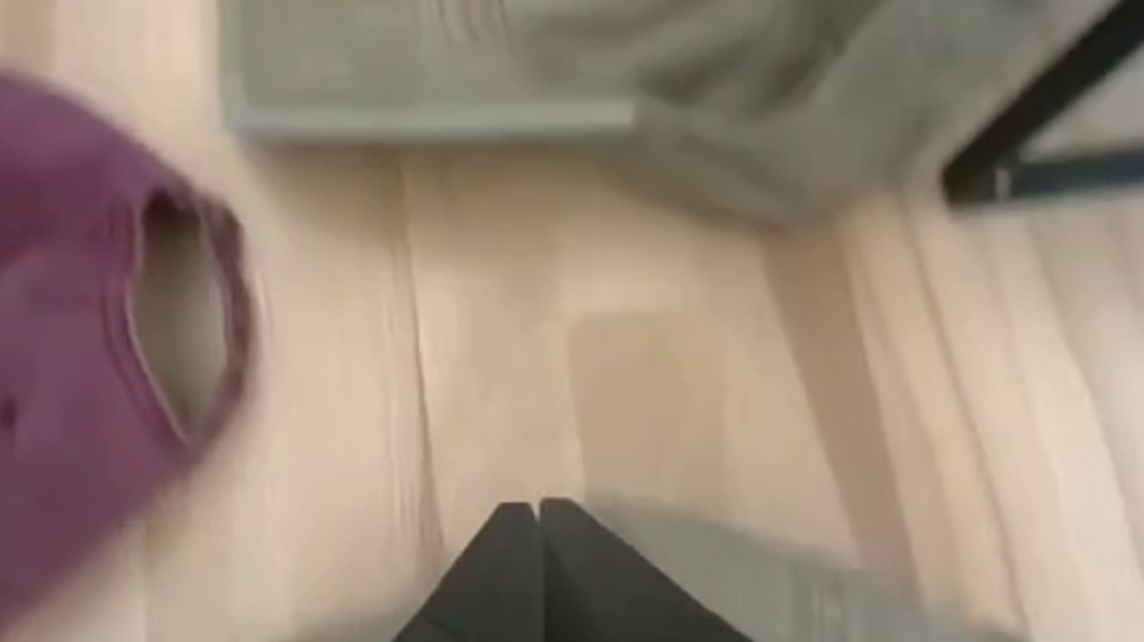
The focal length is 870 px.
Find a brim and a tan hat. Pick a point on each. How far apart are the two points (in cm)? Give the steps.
Brim: at (350, 63), depth ≈ 30.2 cm
Tan hat: at (750, 44), depth ≈ 27.1 cm
Offset across the image ≈ 12.9 cm
Depth offset = 30.2 − 27.1 = 3.1 cm
Straight-line distance = √(offset across the image² + depth offset²) = √(12.9² + 3.1²) = 13.3 cm
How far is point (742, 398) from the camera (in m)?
0.272
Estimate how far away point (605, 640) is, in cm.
7.4
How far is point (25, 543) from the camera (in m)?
0.229
